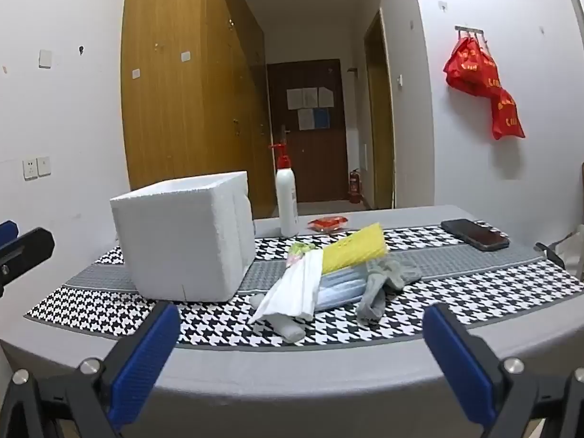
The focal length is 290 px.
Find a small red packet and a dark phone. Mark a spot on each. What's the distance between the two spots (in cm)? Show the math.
Small red packet: at (330, 223), depth ≈ 64.0 cm
Dark phone: at (486, 240), depth ≈ 47.9 cm
Difference across the image ≈ 29.4 cm
Depth difference = 64.0 - 47.9 = 16.1 cm
Straight-line distance = √(difference across the image² + depth difference²) = √(29.4² + 16.1²) = 33.5 cm
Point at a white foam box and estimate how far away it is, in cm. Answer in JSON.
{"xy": [187, 233], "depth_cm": 36.2}
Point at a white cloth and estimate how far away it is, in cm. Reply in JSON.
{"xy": [293, 294], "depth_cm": 33.8}
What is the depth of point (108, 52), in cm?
129.6
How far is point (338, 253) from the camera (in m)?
0.403
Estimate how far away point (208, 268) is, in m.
0.373
